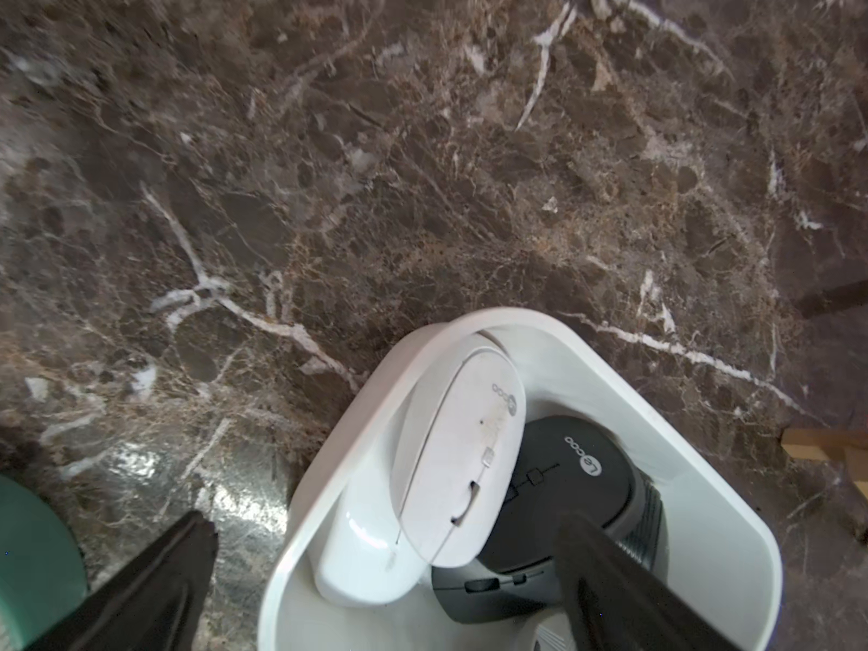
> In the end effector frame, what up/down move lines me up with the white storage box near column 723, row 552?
0.095 metres down.
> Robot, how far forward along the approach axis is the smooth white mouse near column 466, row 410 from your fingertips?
0.051 metres.
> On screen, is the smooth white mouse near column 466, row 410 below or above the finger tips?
Above.
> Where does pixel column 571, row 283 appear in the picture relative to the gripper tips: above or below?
Above.
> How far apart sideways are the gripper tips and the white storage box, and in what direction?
0.176 metres right.
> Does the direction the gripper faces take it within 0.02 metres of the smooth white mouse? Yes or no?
No.
